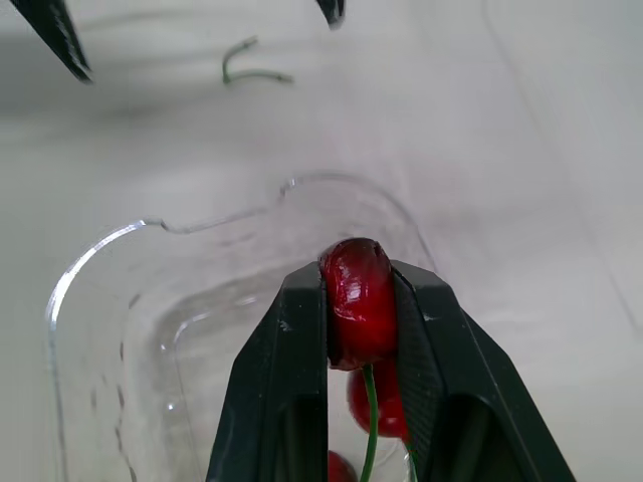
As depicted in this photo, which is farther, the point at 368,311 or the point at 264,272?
the point at 264,272

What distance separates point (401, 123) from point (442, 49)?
7.8cm

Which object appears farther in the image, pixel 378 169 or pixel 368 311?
pixel 378 169

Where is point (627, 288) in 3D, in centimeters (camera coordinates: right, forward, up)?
(18.1, 22.9, -2.7)

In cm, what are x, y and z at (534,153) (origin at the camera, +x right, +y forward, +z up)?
(14.3, 26.1, 6.0)

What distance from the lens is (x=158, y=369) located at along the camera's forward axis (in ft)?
0.672

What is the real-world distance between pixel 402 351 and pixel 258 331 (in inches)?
1.14

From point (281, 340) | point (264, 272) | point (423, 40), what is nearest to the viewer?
point (281, 340)

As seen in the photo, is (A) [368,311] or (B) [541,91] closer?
(A) [368,311]

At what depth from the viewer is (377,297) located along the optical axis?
8.1cm

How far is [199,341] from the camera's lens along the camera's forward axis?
21.1cm

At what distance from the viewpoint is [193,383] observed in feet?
0.667

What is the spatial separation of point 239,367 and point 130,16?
0.321 m

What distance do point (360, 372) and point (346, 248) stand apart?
0.109 ft

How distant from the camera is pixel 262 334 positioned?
7.2 cm

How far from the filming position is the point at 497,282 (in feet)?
0.744

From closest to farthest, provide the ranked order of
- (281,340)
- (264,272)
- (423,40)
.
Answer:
(281,340)
(264,272)
(423,40)

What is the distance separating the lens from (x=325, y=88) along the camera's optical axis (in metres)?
0.273

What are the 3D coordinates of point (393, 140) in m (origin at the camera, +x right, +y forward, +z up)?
(0.048, 0.259, 0.068)

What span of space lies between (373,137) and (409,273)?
19.2cm

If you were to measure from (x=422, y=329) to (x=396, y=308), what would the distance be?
0.046ft

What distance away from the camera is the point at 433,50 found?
29.0cm

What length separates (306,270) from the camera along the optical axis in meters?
0.092
